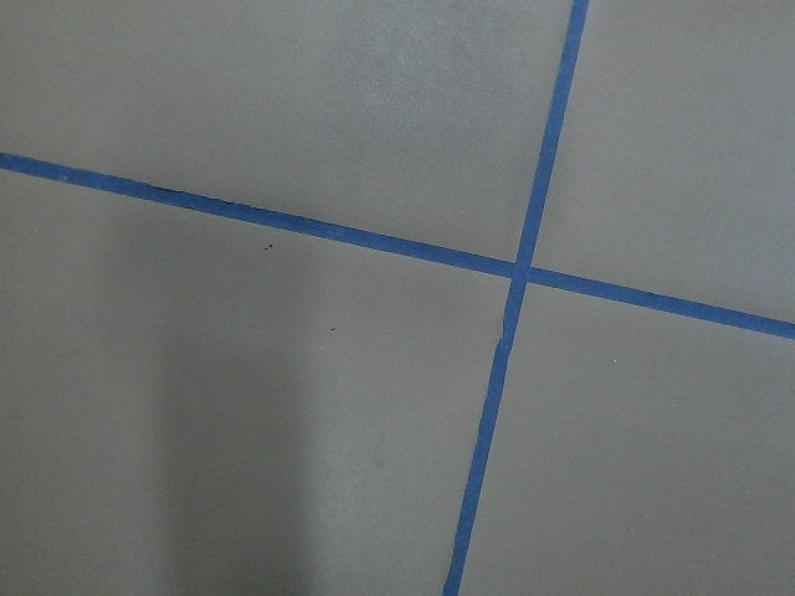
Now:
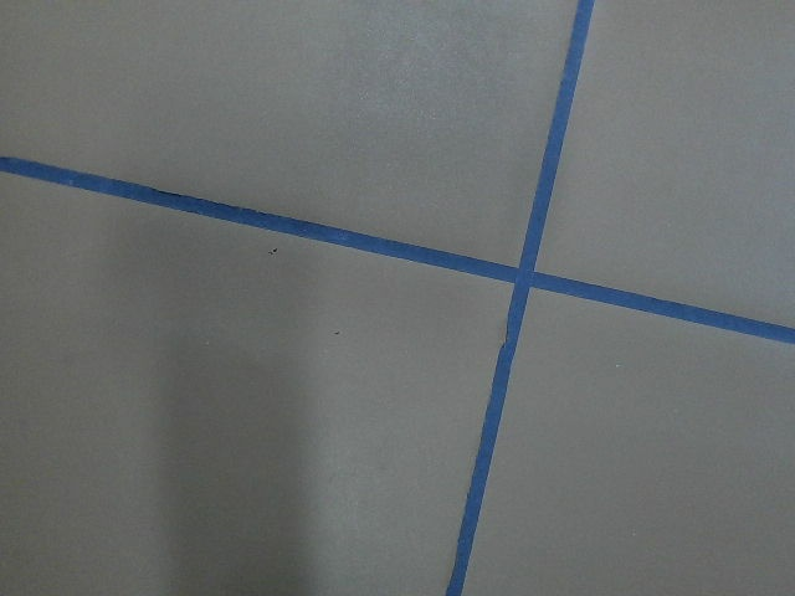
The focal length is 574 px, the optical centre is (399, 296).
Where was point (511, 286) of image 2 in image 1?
[507, 281]
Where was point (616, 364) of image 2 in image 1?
[614, 359]
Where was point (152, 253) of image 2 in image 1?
[146, 250]
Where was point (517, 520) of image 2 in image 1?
[514, 516]
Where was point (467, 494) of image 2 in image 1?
[465, 491]
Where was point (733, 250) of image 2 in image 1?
[731, 244]
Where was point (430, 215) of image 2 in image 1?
[426, 210]
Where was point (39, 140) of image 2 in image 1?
[32, 137]
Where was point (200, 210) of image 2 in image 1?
[195, 206]
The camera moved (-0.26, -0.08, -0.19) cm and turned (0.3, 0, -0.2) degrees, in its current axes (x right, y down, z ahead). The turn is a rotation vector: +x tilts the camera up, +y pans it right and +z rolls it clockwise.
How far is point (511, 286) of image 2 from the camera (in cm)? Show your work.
In image 1: (507, 281)
Lens distortion: small
With the camera's turn undone = (507, 281) rotated by (-0.3, 0, 0.2) degrees = (507, 284)
Parallax in x = 507 - 511 = -4 px, too small to triangulate
Depth by eye ≈ 37.1 cm
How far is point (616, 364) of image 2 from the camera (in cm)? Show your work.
In image 1: (614, 359)
Lens distortion: small
With the camera's turn undone = (614, 359) rotated by (-0.3, 0, 0.2) degrees = (614, 363)
Parallax in x = 614 - 616 = -2 px, too small to triangulate
Depth by eye ≈ 37.6 cm
